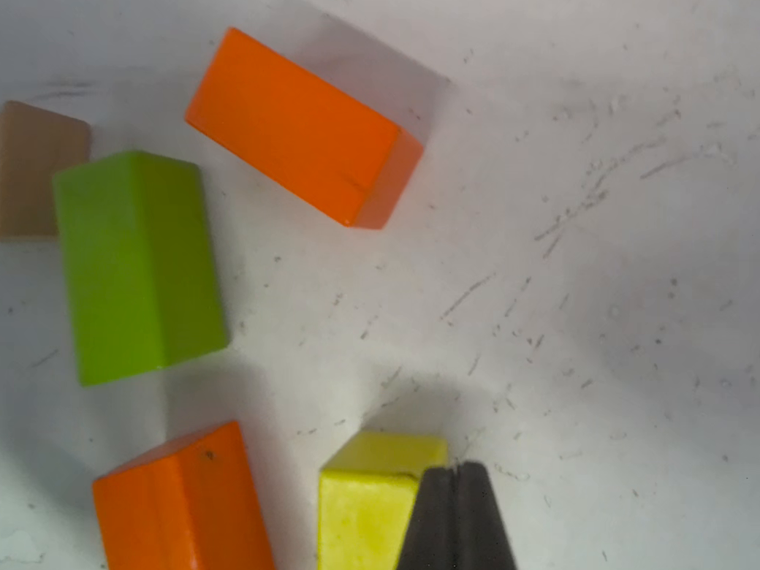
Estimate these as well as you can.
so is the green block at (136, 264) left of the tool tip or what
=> yes
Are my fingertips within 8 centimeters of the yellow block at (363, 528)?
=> yes
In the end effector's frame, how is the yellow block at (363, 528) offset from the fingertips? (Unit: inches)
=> 0.9 left, 1.4 down and 0.6 forward
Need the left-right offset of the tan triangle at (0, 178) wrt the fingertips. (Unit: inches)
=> 5.6 left
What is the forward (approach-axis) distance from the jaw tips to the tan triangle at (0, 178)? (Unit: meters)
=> 0.078
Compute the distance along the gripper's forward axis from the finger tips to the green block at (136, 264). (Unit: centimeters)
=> 5.7
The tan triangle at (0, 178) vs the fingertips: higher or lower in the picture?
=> higher
